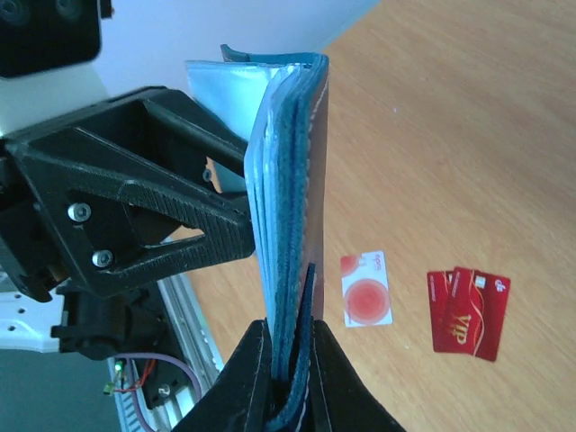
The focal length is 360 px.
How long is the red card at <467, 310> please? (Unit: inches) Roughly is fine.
3
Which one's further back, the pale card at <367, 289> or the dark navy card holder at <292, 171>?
pale card
